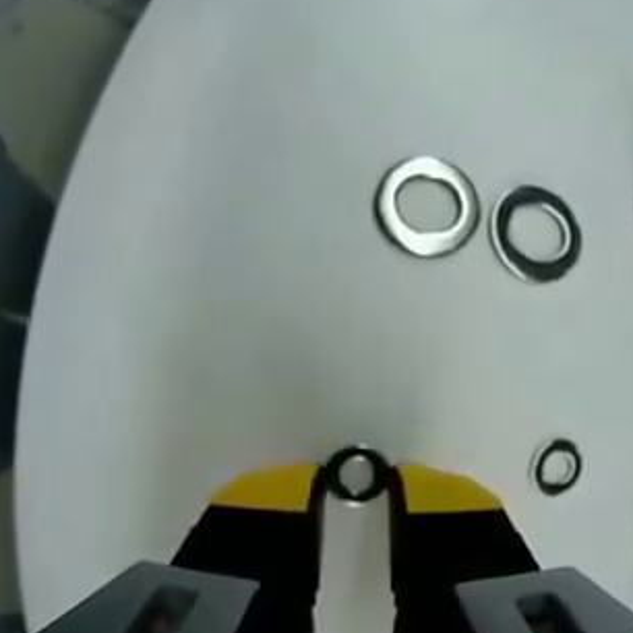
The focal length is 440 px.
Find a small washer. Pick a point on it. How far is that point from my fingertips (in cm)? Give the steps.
Where the fingertips would meet: at (354, 477), depth ≈ 12.5 cm
Small washer: at (420, 168), depth ≈ 14.6 cm
Forward = object depth − fingertip depth = 14.6 − 12.5 = 2.1 cm
Right of the fingertips ≈ 2.3 cm
Down from the fingertips ≈ -9.9 cm
Distance = √(forward² + right² + down²) = √(2.1² + 2.3² + (-9.9)²) = 10.4 cm
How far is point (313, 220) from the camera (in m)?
0.142
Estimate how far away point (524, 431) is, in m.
0.123
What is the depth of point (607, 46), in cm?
16.6
